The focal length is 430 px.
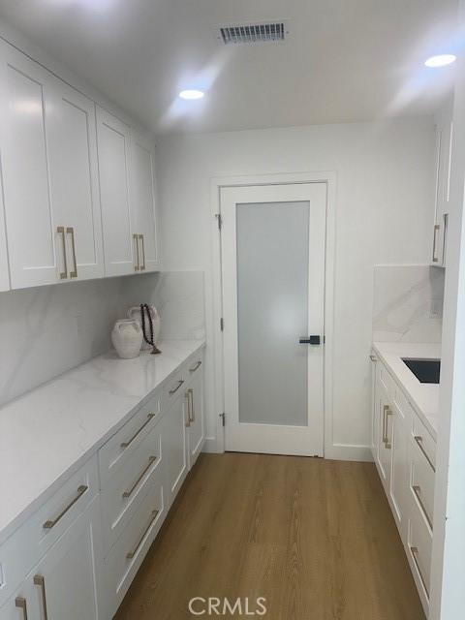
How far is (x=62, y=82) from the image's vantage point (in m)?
1.91

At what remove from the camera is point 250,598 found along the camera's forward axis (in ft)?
6.48

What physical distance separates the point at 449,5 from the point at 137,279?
8.17 ft

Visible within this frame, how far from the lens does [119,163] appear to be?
2.51m

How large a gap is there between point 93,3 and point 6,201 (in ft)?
2.42

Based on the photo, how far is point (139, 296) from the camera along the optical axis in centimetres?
333

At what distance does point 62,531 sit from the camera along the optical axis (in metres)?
1.35

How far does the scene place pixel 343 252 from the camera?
3.03m

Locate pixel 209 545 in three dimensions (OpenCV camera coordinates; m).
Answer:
(-0.12, 1.29, 2.34)

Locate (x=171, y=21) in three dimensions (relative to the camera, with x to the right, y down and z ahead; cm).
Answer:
(-22, -106, 158)

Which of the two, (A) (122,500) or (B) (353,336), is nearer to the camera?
(A) (122,500)

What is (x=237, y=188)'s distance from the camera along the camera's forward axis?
3.12 m

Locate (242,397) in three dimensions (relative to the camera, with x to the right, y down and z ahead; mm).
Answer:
(79, 681, 3328)

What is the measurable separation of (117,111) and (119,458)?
1898mm

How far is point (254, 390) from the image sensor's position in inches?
130

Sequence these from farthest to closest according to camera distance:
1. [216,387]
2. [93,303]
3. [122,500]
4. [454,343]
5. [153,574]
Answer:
[216,387] → [93,303] → [153,574] → [122,500] → [454,343]

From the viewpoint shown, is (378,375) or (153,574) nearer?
(153,574)

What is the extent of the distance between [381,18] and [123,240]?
5.52 feet

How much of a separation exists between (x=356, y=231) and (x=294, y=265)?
49 centimetres

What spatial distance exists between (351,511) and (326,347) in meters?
1.09

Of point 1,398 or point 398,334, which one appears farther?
point 398,334

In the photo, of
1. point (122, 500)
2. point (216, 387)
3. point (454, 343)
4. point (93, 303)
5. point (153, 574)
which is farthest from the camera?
point (216, 387)

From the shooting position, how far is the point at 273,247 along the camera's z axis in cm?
313
